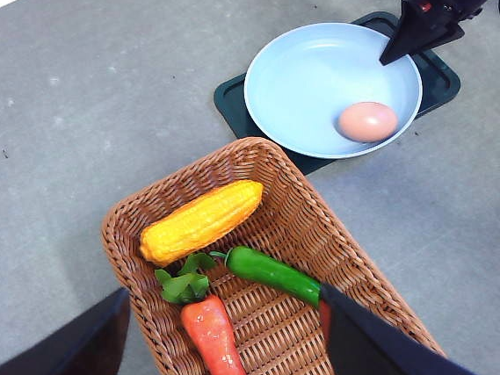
If you sort the yellow corn cob and the pinkish-brown egg at x=365, y=121 by negative x ascending, which is at index 0, the pinkish-brown egg at x=365, y=121 or the yellow corn cob?
1. the pinkish-brown egg 2. the yellow corn cob
1.
With the origin at the pinkish-brown egg at x=365, y=121 and x increasing to the right in the image, is the yellow corn cob's x coordinate negative or positive?
1. negative 2. positive
1.
If y grows downward from the top of the photo, does the green pepper at x=249, y=263 have a bigger y than the pinkish-brown egg at x=365, y=121?
1. yes 2. no
1.
Cropping away the lower part of the picture bit by bit, which of the yellow corn cob or the pinkish-brown egg at x=365, y=121 is the last to remain?
1. the yellow corn cob 2. the pinkish-brown egg
2.
